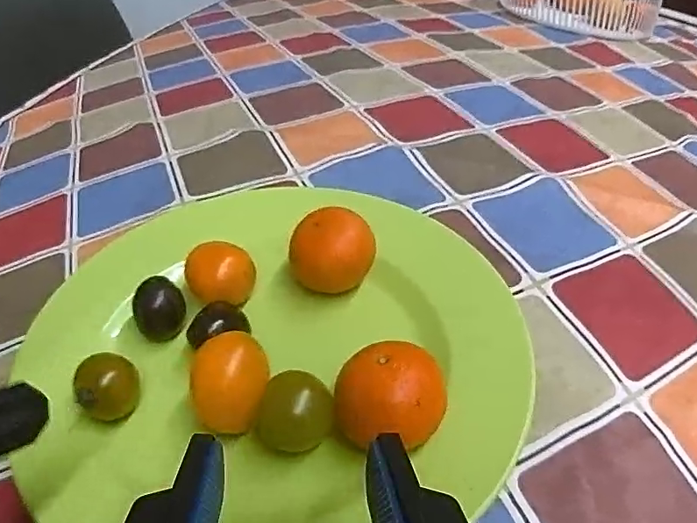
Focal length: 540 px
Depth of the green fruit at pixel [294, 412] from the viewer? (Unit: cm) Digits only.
18.4
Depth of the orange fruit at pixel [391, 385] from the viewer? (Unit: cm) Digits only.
17.5
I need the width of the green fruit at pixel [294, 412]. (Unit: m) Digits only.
0.026
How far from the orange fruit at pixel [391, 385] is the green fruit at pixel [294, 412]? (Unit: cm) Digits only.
3.5
